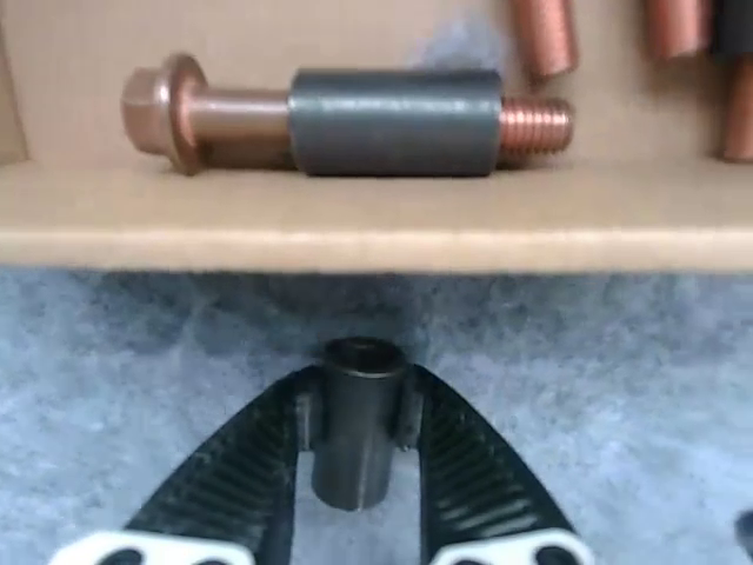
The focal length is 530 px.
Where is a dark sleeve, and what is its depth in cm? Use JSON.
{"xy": [353, 453], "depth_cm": 11.0}
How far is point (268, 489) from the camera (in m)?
0.09
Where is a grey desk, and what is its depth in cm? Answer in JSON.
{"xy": [659, 378], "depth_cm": 11.6}
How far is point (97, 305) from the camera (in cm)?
11.9
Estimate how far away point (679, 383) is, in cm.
11.6
